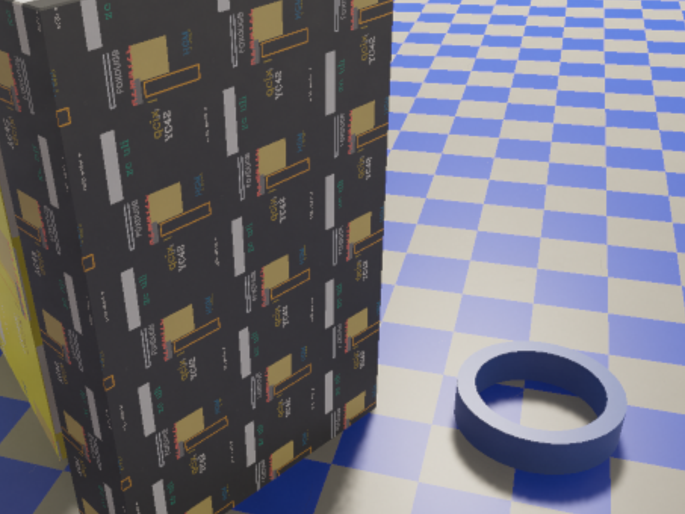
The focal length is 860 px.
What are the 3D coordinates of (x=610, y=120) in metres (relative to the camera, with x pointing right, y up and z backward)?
(0.281, 0.145, -0.971)

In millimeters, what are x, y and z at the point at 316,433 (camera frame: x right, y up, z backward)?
(-16, -106, -515)

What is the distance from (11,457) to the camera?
1.663 feet

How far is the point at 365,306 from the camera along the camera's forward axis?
1.654 feet

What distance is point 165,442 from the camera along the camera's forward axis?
41.5 centimetres

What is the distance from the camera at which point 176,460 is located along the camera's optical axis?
426 mm

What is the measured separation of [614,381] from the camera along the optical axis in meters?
0.549

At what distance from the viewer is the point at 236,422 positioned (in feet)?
1.484

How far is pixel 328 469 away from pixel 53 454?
0.170 meters

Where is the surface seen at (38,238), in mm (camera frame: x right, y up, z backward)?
(-132, 8, -361)

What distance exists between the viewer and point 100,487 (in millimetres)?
426

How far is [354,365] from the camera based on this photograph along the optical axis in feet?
1.702

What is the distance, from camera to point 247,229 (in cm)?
40.5
